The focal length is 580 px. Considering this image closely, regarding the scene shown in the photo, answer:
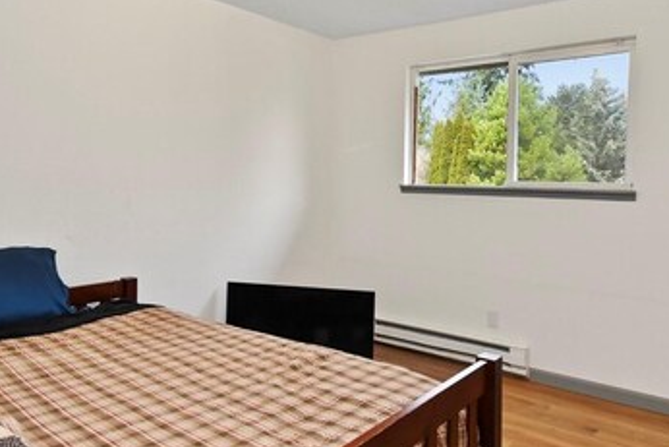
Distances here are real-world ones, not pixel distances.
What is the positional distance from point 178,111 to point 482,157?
1942 mm

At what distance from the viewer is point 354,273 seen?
442cm

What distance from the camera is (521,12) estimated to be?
3.57 metres

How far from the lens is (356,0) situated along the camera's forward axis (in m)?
3.51

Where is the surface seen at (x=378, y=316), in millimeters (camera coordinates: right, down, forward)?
(318, 695, 4256)

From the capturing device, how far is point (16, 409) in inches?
62.1

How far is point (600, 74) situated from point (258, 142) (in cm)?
211

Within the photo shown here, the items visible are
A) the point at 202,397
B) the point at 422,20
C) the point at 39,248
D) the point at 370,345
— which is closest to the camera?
the point at 202,397

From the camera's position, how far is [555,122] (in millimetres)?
3509

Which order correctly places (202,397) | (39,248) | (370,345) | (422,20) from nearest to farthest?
(202,397)
(39,248)
(370,345)
(422,20)

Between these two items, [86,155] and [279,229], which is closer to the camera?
[86,155]

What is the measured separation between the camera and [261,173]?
12.8 feet

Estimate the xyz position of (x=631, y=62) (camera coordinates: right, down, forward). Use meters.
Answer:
(1.60, -0.86, 3.20)

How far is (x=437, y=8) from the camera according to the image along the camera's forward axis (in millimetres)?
3635

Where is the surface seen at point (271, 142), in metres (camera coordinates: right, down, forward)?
(-0.44, -0.55, 3.97)

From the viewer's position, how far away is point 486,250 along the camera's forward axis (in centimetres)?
373

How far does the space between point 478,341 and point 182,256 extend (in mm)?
1942

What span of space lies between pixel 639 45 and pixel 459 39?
109 centimetres

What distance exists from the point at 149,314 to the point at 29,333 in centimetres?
53

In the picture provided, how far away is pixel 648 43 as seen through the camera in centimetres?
314

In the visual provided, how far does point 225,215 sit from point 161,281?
0.61m

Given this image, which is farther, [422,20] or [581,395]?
[422,20]

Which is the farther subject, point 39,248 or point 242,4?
point 242,4
